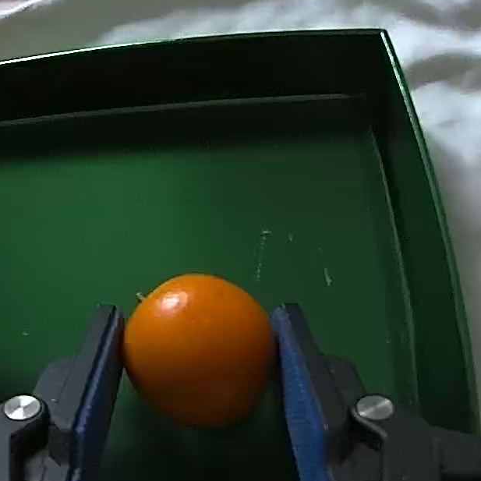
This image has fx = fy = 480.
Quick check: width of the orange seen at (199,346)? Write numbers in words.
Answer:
thirty-six millimetres
